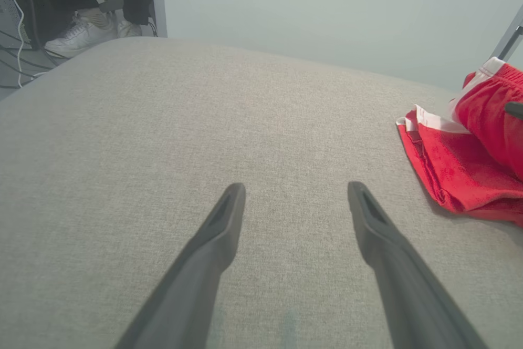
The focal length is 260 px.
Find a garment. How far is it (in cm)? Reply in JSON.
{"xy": [469, 175], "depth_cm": 25.4}
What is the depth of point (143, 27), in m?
1.128
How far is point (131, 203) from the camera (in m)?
0.187
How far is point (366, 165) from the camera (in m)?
0.261
